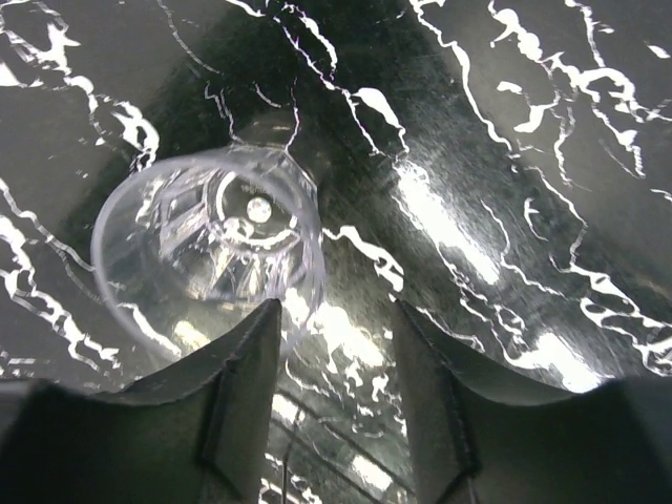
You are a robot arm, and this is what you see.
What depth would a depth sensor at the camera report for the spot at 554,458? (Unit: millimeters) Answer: Judging by eye, the spot at 554,458 is 44 millimetres from the camera.
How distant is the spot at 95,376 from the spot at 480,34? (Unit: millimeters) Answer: The spot at 480,34 and the spot at 95,376 sit about 315 millimetres from each other.
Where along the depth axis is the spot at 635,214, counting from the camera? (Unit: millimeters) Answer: Looking through the camera, the spot at 635,214 is about 225 millimetres away.
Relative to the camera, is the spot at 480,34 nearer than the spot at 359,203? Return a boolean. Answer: true
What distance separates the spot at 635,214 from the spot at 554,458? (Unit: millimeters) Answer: The distance of the spot at 635,214 from the spot at 554,458 is about 234 millimetres.
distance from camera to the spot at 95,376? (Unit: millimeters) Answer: The spot at 95,376 is at a depth of 282 millimetres.
